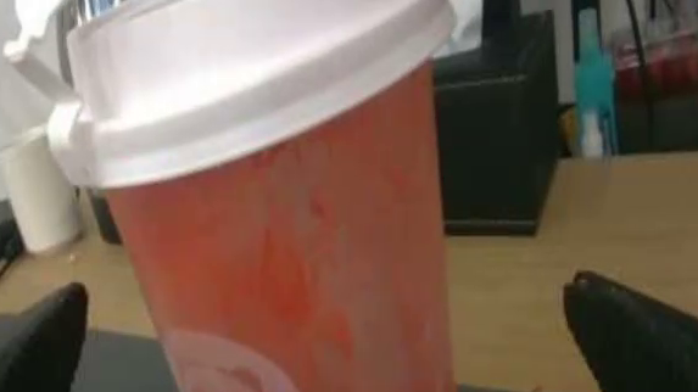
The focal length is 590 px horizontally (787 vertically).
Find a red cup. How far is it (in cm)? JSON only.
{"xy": [289, 262], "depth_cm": 10.8}
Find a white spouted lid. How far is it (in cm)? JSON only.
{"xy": [224, 61], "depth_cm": 9.9}
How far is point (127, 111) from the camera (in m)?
0.10
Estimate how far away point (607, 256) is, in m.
0.38
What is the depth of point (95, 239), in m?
0.68
